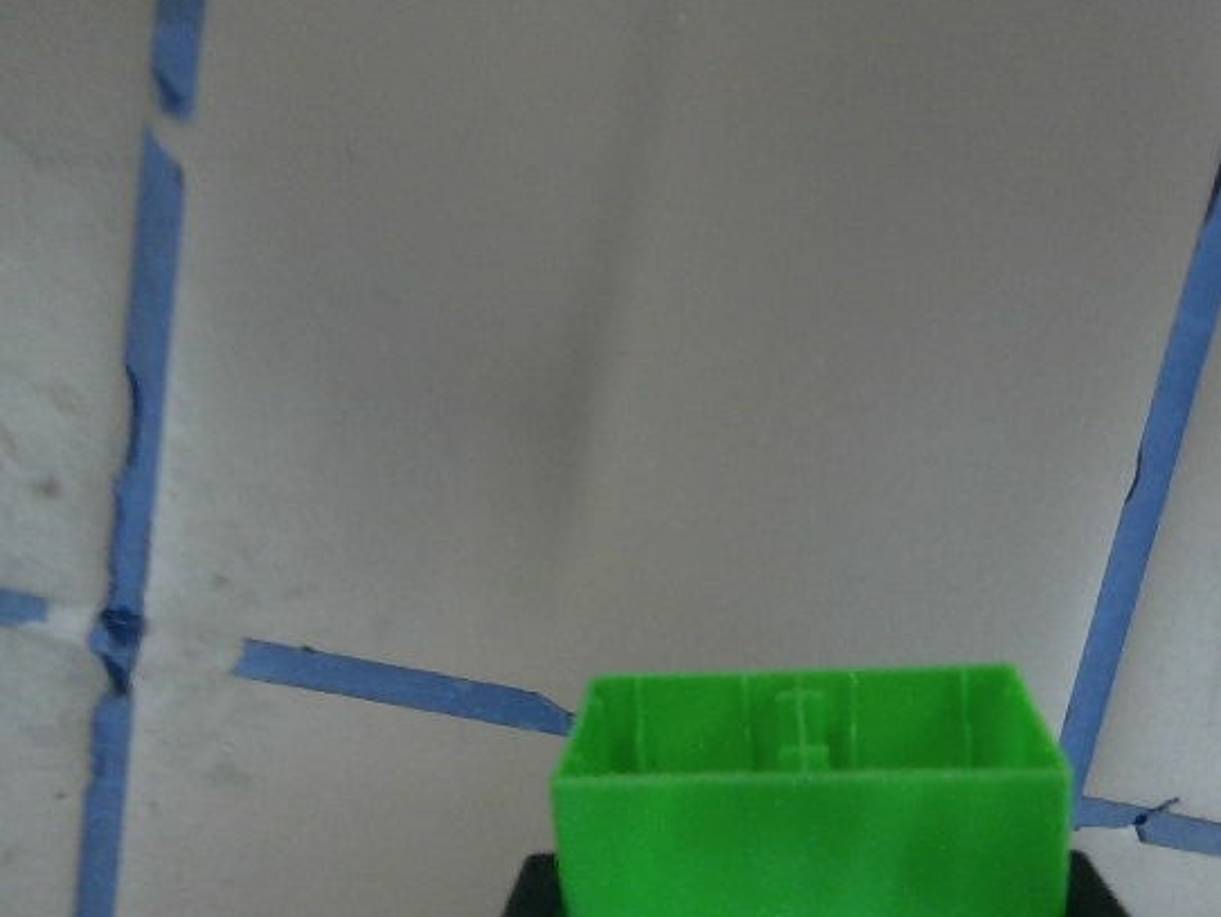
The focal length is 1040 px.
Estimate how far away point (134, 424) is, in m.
0.24
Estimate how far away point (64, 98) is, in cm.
22.7
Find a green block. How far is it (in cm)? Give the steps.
Location: (798, 850)
Opposite edges: (561, 875), (1065, 862)
Span in the image = √((1065 − 561)² + (875 − 862)²) = 504 px
Actual span ≈ 6.3 cm
Depth = focal length × actual span / span in the image = 1040 × 6.3 / 504 = 13.0 cm
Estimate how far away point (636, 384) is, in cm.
24.5
